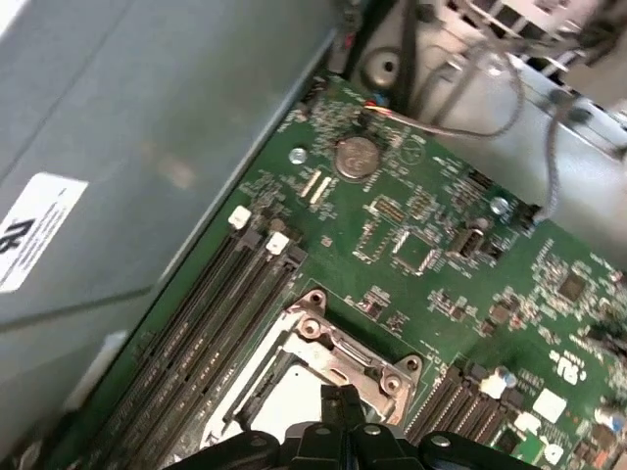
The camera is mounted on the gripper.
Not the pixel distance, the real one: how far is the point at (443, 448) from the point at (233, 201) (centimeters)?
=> 13.7 cm
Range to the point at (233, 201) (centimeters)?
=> 18.8 cm
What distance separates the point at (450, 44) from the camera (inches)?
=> 8.2 in
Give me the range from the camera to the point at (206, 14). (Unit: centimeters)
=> 8.9 cm
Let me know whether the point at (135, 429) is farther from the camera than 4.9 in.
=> yep
